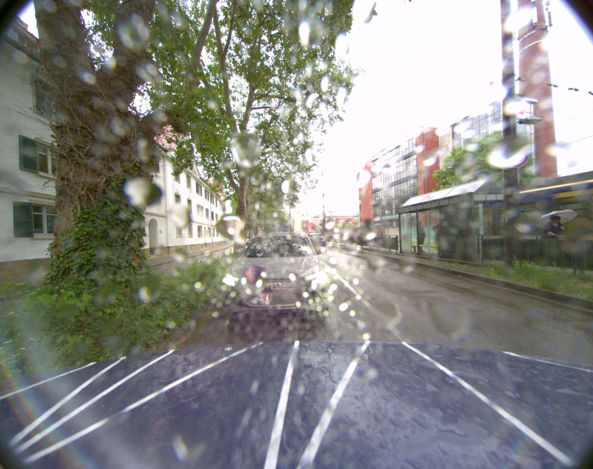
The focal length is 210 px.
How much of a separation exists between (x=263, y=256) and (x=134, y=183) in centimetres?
314

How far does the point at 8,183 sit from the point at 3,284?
13.6 feet

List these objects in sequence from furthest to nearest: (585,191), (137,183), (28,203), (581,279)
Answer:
(28,203), (585,191), (581,279), (137,183)

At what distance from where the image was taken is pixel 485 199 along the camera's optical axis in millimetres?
7675

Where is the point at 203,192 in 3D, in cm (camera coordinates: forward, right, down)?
(3118, -1418, -655)

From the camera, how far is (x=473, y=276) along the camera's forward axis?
22.0 ft

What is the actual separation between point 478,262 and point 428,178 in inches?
1220

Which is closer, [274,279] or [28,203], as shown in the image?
[274,279]

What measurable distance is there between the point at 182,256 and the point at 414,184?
116 ft

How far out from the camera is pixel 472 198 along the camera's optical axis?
24.9 feet

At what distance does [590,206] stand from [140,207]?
12.3 metres

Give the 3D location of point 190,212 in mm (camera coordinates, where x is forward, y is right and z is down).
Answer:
(25724, -13198, -3027)

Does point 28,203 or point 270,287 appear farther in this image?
point 28,203

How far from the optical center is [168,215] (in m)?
19.9

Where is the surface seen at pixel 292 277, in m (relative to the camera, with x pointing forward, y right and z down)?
(3.36, -0.08, 0.65)

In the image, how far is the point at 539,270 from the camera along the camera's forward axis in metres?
5.83

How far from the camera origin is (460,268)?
26.1 ft

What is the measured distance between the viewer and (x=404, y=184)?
37.1 m

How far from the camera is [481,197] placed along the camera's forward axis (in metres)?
7.62

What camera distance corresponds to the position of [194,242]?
2620 centimetres

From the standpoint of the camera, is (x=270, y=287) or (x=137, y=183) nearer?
(x=270, y=287)

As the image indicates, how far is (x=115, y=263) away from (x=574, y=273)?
981 centimetres

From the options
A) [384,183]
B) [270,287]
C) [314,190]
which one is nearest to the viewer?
[270,287]
